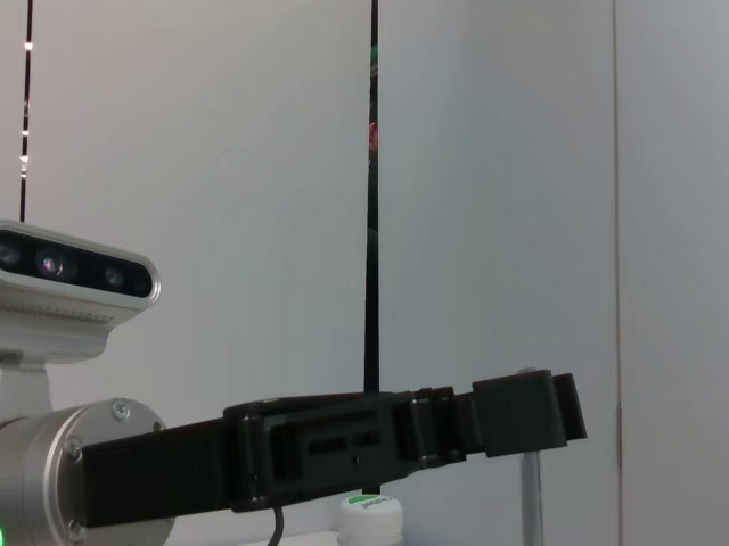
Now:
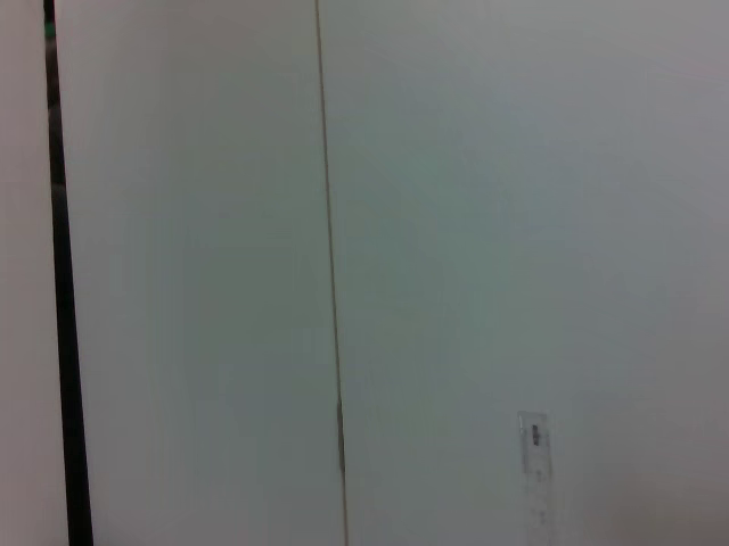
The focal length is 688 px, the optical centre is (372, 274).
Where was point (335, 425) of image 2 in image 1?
[614, 427]
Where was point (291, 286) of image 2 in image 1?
[576, 306]
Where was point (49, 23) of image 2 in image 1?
[374, 93]
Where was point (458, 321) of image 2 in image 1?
out of view
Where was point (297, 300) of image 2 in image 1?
[582, 319]
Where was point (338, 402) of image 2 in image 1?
[618, 407]
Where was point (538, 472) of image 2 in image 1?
out of view
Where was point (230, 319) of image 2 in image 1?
[518, 332]
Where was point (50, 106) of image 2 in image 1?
[371, 159]
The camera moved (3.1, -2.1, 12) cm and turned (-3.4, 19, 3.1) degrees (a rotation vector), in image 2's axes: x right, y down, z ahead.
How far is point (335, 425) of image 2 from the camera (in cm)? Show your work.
Same point in image 1: (614, 427)
Lens distortion: small
Without the rotation = (614, 427) rotated by (3.4, -19, -3.1) degrees = (382, 370)
Parallax in y = 370 - 425 = -55 px
Pixels from centre = 370 - 274 = 96 px
Depth = (focal length * move down - pixels from centre * move ahead) / parallax = (688 * (-2.1) - 96 * 12) / (-55) = (-1444.8 - 1152) / (-55) = -2596.8 / (-55) = 47.2 cm
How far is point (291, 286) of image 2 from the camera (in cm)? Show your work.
Same point in image 1: (576, 306)
Lens distortion: small
Without the rotation = (576, 306) rotated by (3.4, -19, -3.1) degrees = (342, 260)
Parallax in x = 342 - 291 = 51 px
Pixels from centre = 342 - 372 = -30 px
Depth = (focal length * move right - pixels from centre * move ahead) / parallax = (688 * 3.1 - (-30) * 12) / 51 = (2132.8 - (-360)) / 51 = 2492.8 / 51 = 48.9 cm
